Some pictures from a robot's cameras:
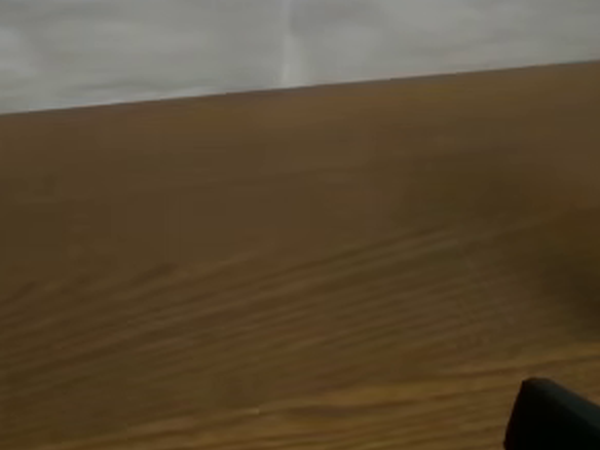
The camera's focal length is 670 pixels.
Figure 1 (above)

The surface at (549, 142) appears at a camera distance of 0.62 meters.
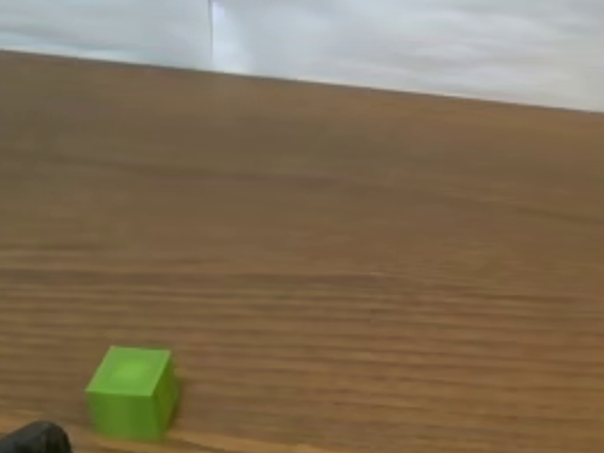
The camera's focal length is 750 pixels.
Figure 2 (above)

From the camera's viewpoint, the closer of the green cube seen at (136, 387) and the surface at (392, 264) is the green cube seen at (136, 387).
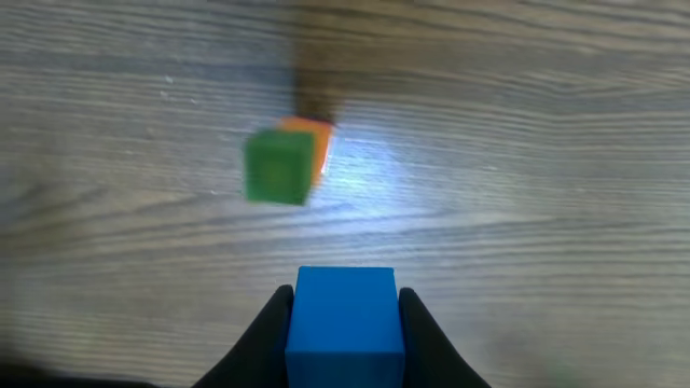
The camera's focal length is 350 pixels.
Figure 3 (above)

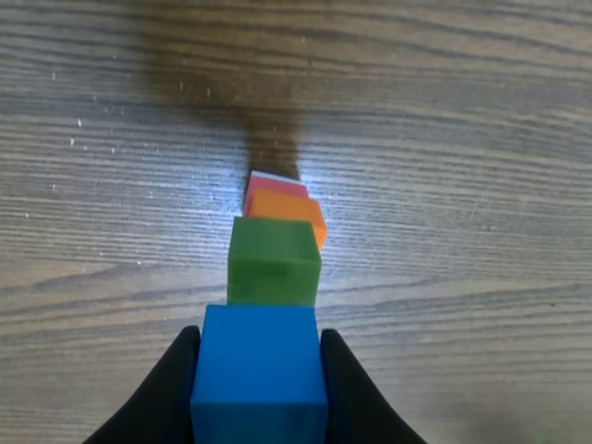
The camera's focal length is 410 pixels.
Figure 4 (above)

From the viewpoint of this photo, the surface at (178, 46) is 0.18 meters away.
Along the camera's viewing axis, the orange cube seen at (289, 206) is 0.16 meters out.
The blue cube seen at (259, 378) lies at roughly 0.08 meters from the camera.
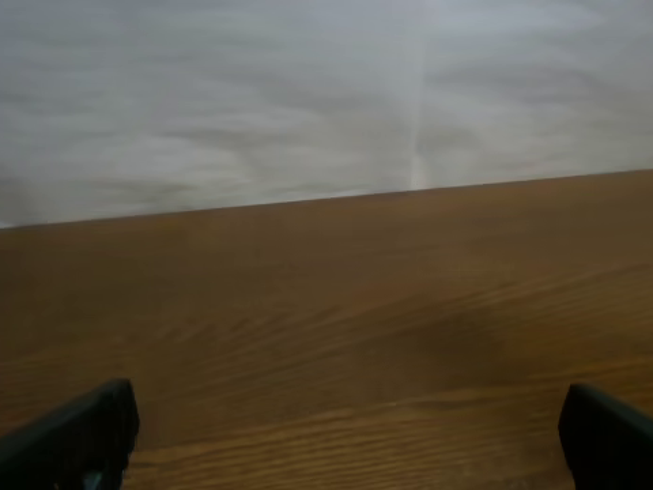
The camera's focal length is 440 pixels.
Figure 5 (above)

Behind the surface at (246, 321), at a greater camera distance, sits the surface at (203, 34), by 0.12 meters.
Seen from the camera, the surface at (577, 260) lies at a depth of 0.49 meters.
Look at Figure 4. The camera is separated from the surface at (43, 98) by 0.18 meters.
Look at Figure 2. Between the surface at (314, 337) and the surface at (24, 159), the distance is 0.26 meters.
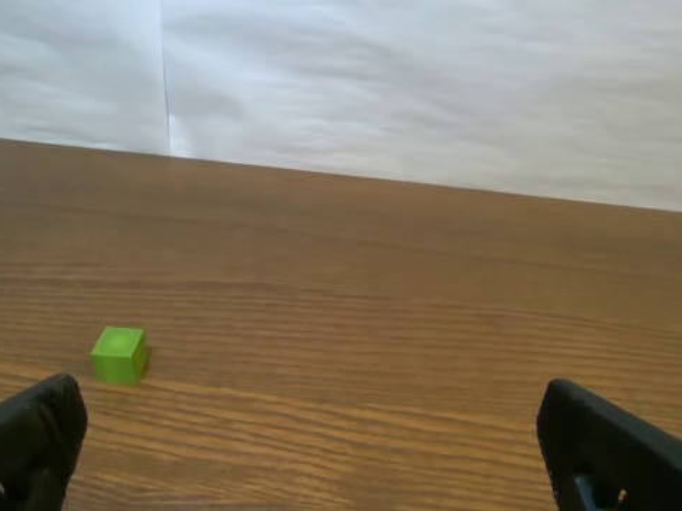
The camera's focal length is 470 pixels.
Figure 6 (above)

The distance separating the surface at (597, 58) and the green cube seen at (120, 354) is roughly 0.58 meters.
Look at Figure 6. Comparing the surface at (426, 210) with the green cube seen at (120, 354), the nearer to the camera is the green cube seen at (120, 354).
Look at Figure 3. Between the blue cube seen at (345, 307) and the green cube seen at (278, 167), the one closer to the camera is the blue cube.
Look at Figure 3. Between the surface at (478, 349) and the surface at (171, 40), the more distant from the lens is the surface at (478, 349).
